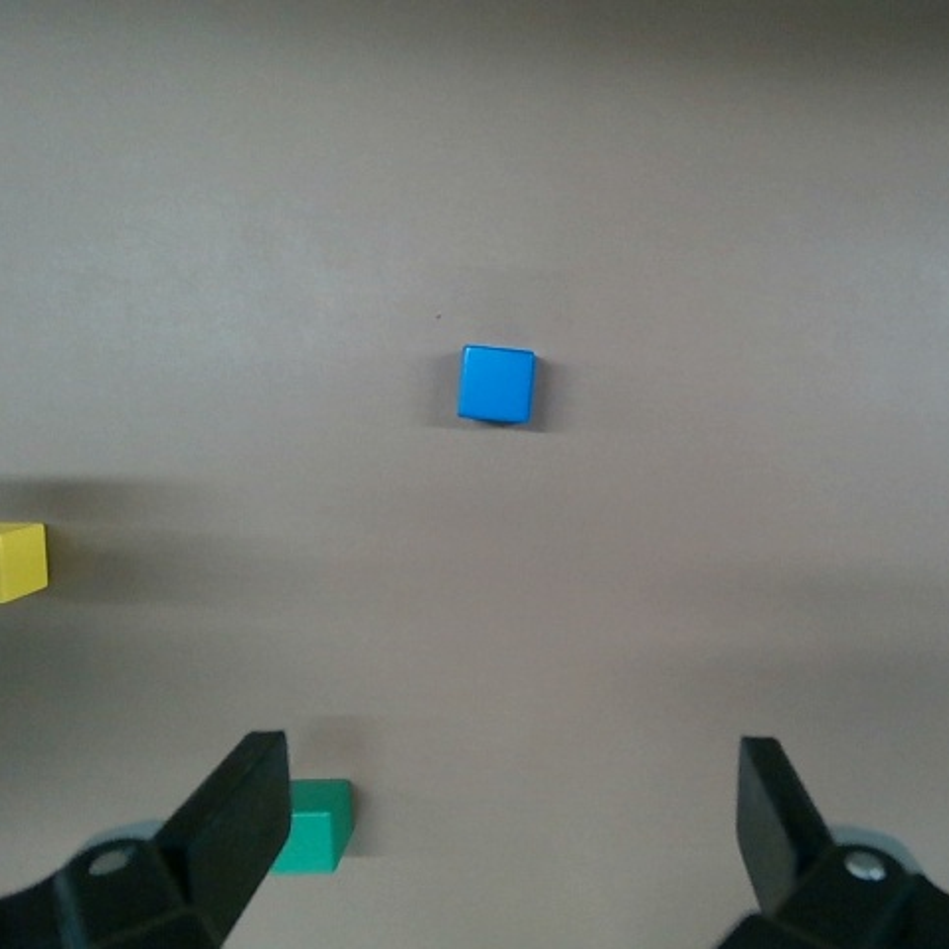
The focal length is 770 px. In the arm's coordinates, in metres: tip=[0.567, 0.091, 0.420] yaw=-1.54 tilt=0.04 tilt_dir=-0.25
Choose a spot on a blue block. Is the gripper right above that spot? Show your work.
Blue block: at (495, 390)
Going straight down, the gripper lands at: (546, 512)
Error right in the picture ~ -0.033 m
Error up in the picture ~ 0.092 m
Picture right, in the arm's axes = (cos(yaw), sin(yaw)) = (cos(-1.54), sin(-1.54)) = (0.031, -1.000)
Picture up, in the arm's axes = (-sin(yaw), cos(yaw)) = (1.000, 0.031)
Move = error right * picture right + error up * picture up = -0.033 * (0.031, -1.000) + 0.092 * (1.000, 0.031) = (0.091, 0.036) m
Goal = tip + move = (0.567, 0.091) + (0.091, 0.036) = (0.658, 0.127) m
Length of the move = sqrt(0.091**2 + 0.036**2) = 0.098 m
Lined up (within 0.02 m)? 0.098 >= 0.02, so no
